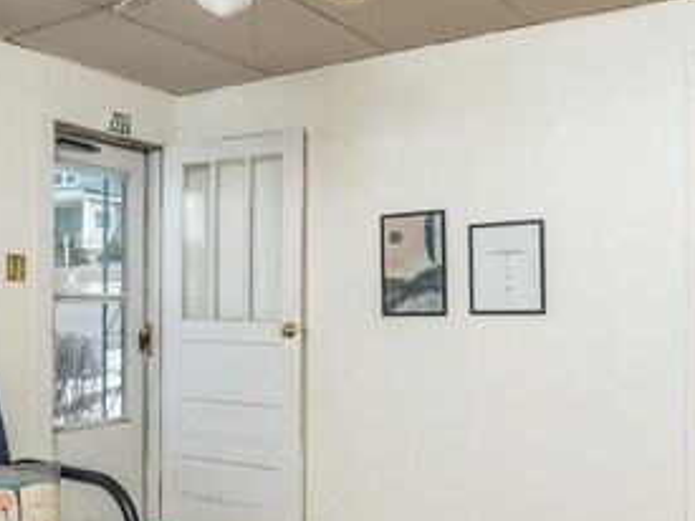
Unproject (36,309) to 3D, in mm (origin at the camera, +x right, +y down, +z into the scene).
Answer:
(-1474, 234, 3695)

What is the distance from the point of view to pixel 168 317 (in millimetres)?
4544

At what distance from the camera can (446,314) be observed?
4007 mm

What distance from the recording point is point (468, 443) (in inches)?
155

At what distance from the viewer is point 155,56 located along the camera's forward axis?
13.0 feet

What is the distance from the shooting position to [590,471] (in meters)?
3.70

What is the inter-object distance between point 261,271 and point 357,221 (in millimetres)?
582

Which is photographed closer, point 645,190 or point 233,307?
point 645,190

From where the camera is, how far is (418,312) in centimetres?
406

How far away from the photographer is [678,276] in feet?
11.8

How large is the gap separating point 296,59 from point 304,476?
6.99 ft

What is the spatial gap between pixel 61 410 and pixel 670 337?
9.20 feet

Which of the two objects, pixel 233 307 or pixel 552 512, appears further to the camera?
pixel 233 307

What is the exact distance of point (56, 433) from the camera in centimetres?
394

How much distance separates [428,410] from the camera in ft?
13.2

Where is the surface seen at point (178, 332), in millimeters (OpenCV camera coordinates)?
(-955, 406, 4508)

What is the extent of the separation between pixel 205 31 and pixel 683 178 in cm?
205

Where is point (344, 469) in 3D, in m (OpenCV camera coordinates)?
(-0.03, 1.06, 4.20)

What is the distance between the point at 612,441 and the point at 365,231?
56.9 inches

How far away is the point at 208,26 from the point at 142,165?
1294mm

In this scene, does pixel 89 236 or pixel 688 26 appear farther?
pixel 89 236
